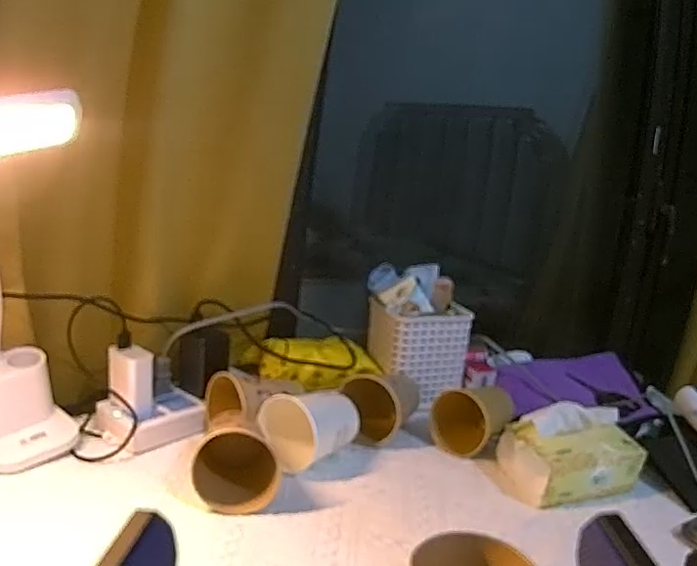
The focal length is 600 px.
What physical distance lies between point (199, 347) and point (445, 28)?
65.6 cm

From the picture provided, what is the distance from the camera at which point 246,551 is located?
0.402m

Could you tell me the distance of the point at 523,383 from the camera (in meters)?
0.689

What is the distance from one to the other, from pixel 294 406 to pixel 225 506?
0.108 m

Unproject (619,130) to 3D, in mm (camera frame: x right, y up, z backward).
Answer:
(578, 347, -1180)

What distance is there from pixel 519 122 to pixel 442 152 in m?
0.211

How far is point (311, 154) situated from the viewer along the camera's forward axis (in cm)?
70.4

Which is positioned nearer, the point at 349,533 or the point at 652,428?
the point at 349,533

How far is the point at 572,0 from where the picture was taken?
1.088m

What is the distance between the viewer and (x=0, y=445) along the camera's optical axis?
1.511 feet

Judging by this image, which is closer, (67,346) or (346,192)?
(67,346)

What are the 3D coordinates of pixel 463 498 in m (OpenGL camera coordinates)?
(0.103, -0.191, -0.503)

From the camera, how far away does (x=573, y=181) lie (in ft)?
4.011

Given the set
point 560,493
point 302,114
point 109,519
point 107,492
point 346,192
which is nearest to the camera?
point 109,519

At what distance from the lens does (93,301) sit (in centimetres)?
52.1

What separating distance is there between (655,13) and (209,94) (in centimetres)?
103.1

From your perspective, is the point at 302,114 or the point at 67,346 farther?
the point at 302,114

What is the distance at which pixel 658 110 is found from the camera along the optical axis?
3.596 feet

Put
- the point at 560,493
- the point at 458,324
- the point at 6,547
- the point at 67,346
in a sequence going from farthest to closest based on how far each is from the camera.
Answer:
the point at 458,324 → the point at 67,346 → the point at 560,493 → the point at 6,547

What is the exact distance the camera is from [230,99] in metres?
0.553

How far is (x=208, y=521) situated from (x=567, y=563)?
11.35 inches

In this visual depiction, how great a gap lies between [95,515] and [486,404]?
375 mm

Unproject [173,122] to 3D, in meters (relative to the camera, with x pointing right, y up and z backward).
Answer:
(-0.163, 0.153, -0.532)
